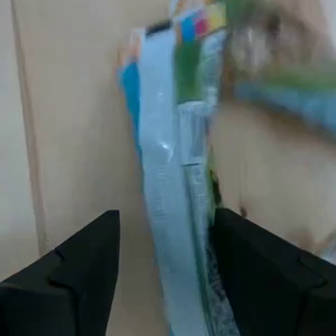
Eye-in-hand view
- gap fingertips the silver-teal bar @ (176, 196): 1.6 centimetres
